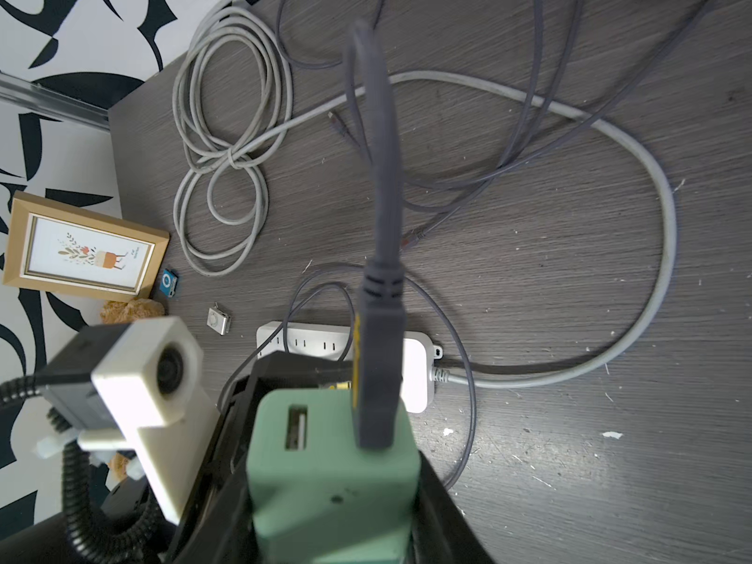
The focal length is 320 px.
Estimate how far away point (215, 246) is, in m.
0.493
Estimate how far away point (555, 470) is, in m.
0.291
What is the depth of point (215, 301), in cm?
50.6
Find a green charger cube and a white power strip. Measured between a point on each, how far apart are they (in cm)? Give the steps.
Green charger cube: pixel (332, 495), depth ≈ 7.0 cm
White power strip: pixel (313, 339), depth ≈ 38.1 cm
Offset across the image ≈ 3.2 cm
Depth offset = 38.1 - 7.0 = 31.1 cm
Straight-line distance = sqrt(offset across the image^2 + depth offset^2) = sqrt(3.2^2 + 31.1^2) = 31.3 cm
